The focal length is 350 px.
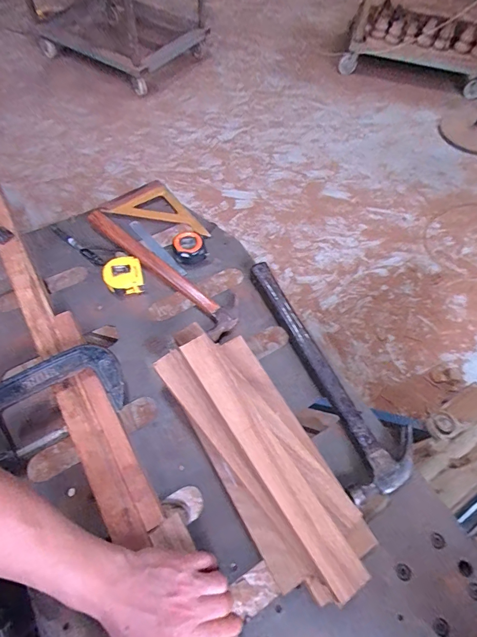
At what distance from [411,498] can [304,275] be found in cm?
127.6

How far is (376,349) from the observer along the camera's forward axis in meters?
1.499

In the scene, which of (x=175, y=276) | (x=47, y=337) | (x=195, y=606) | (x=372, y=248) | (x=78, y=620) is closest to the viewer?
(x=195, y=606)

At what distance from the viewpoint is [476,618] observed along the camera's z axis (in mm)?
434

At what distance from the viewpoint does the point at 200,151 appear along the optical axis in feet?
6.698

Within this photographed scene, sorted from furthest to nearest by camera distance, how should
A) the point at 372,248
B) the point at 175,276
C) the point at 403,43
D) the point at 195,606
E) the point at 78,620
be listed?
the point at 403,43 → the point at 372,248 → the point at 175,276 → the point at 78,620 → the point at 195,606

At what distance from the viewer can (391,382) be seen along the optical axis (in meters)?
1.435

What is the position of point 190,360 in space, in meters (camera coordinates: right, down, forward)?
(-0.066, 0.057, 0.479)

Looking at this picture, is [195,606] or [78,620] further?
[78,620]

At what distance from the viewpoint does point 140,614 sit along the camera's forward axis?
14.02 inches

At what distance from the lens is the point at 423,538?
0.474m

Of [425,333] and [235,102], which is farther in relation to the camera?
[235,102]

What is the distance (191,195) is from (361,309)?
1061 mm

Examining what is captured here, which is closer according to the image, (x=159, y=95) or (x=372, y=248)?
(x=372, y=248)

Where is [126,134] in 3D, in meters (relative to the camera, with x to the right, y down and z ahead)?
(-0.701, -1.156, 2.199)

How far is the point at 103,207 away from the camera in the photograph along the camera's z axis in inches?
28.50

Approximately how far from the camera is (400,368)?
146.8 centimetres

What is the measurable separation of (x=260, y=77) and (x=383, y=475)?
256.6 cm

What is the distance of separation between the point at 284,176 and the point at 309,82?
2.821 ft

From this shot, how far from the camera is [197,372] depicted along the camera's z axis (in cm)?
47.4

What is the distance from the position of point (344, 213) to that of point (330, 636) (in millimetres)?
1748

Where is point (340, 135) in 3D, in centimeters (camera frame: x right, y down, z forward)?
(62.2, -110.9, 212.8)

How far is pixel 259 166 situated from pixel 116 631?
2015mm
